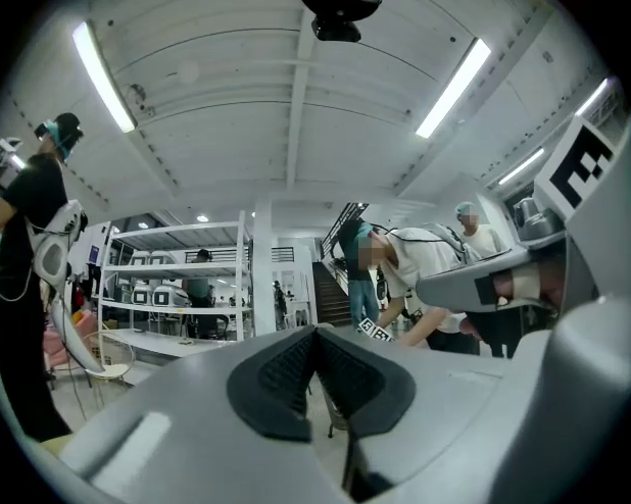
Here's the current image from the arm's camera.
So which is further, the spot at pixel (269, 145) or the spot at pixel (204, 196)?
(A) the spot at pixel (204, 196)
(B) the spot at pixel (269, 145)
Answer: A
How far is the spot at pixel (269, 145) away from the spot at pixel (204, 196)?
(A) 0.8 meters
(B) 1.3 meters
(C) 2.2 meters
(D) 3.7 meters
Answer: B
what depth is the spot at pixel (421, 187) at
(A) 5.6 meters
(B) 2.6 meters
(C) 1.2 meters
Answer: B
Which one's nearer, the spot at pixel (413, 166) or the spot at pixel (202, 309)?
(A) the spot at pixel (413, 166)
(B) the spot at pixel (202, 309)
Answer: B
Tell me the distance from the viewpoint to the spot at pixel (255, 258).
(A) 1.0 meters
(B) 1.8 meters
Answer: B
